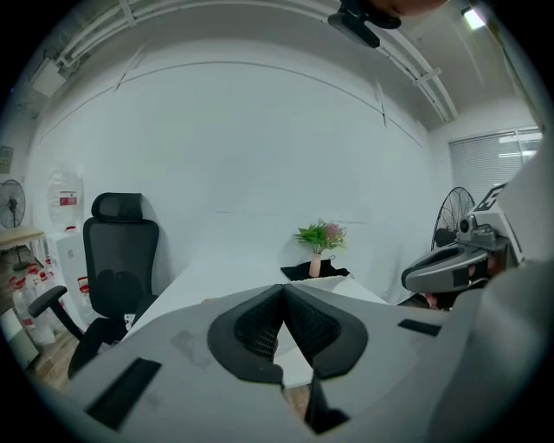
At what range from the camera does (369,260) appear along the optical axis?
0.906 m

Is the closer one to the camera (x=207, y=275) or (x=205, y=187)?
(x=207, y=275)

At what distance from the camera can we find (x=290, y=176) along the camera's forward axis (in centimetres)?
71.5

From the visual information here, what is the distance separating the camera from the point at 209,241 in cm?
64.9

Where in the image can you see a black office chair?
(120, 259)

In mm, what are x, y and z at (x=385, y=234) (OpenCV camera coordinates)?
(911, 126, 934)

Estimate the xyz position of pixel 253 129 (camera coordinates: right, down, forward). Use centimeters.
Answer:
(-14.6, -51.6, 64.4)

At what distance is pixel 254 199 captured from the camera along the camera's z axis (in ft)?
2.241

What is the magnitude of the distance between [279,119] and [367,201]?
821mm

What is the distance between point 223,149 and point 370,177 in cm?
101.3

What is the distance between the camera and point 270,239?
0.719 metres

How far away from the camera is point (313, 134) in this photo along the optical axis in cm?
72.4

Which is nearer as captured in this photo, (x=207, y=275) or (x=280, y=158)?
(x=207, y=275)

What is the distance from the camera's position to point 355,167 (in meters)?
0.810

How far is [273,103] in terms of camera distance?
0.649 meters

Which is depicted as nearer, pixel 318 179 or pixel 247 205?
pixel 247 205

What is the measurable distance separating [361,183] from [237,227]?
87.9 centimetres

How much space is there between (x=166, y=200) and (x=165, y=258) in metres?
0.330
